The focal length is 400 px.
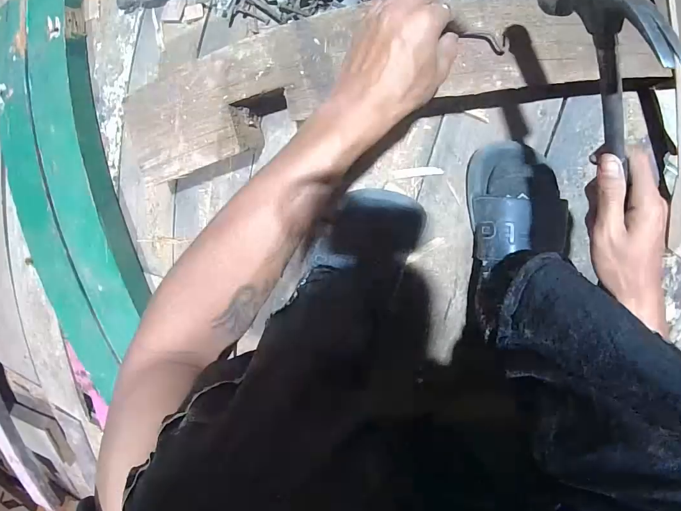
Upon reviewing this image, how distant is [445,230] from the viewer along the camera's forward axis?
1.597 ft

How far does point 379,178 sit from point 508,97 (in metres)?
0.186

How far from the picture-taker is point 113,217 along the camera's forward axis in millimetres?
517

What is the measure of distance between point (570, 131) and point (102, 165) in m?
0.632

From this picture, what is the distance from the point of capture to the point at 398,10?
10.00 inches

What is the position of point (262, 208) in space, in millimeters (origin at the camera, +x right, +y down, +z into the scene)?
(-54, -32, 264)

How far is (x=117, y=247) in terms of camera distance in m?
0.529

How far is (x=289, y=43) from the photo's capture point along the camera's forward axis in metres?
0.347

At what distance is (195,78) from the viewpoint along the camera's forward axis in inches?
14.33

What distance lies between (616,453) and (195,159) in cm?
44.4

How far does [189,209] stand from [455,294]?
381mm

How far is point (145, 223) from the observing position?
0.528 meters

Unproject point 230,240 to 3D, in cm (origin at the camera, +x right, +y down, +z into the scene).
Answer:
(-7.6, -1.1, 26.2)

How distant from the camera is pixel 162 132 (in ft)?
1.279

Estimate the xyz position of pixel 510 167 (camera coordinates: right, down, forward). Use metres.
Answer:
(0.193, -0.105, 0.418)

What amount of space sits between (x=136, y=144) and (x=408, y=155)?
32.6 centimetres

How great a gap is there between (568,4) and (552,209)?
0.289 meters

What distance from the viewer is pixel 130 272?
545 mm
